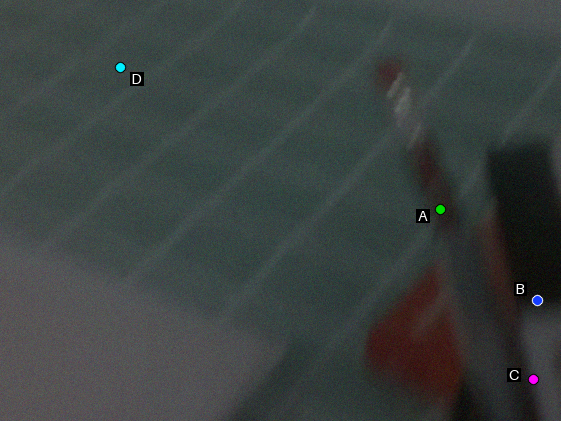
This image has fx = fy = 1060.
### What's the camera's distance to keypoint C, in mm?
Keypoint C sits about 248 mm away.

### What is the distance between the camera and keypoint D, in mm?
The camera is 651 mm from keypoint D.

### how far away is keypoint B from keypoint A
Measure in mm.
Best guess: 34 mm.

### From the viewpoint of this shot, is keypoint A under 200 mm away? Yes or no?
No.

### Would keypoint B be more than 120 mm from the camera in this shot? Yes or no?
Yes.

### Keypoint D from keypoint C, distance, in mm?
It comes to 451 mm.

